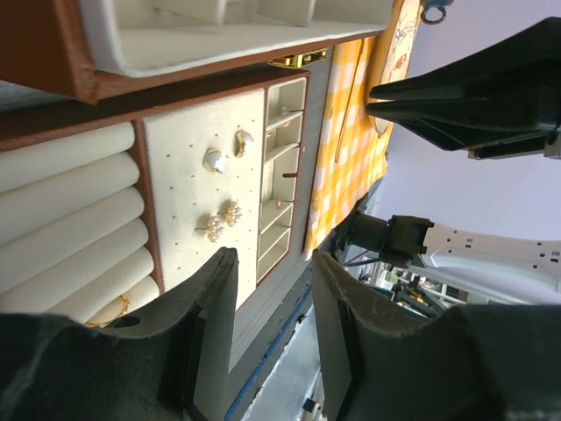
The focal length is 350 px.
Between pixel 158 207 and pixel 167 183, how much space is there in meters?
0.011

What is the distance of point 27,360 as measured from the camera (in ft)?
0.102

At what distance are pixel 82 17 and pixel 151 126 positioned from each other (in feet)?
0.230

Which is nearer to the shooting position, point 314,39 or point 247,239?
point 314,39

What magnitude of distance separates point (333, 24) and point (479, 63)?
99 mm

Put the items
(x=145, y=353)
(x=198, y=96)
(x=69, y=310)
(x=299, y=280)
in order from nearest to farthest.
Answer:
(x=145, y=353) → (x=69, y=310) → (x=198, y=96) → (x=299, y=280)

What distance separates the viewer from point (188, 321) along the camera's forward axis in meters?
0.072

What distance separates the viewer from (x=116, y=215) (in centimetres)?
12.7

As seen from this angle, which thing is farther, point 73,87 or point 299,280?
point 299,280

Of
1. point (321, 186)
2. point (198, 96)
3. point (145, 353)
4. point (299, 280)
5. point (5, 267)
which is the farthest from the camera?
point (299, 280)

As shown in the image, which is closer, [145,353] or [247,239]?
[145,353]

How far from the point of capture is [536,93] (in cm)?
18.8

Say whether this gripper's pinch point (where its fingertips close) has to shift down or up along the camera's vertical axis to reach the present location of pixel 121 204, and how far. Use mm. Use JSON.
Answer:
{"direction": "up", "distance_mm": 21}

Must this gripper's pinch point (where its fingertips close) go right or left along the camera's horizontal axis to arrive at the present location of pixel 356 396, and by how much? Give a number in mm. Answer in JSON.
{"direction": "right", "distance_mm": 19}

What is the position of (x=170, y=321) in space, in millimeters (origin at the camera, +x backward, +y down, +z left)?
(-71, 22, 23)

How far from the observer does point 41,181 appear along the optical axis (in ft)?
0.332

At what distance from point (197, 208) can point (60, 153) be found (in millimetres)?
73

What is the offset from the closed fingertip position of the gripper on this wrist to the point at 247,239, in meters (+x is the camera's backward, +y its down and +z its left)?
(-0.080, 0.000, 0.019)

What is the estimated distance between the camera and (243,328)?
0.332m

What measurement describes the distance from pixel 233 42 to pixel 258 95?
0.082 metres

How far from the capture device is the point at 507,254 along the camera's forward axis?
0.488 m

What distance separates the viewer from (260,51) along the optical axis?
0.103 m

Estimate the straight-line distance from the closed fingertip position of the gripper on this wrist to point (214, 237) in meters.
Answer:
0.053

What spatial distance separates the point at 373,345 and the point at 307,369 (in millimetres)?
736

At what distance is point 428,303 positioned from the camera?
1641 mm

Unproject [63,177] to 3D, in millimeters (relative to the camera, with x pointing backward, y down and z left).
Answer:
(-106, -11, 68)

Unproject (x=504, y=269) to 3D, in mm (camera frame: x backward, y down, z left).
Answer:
(-487, 82, -319)
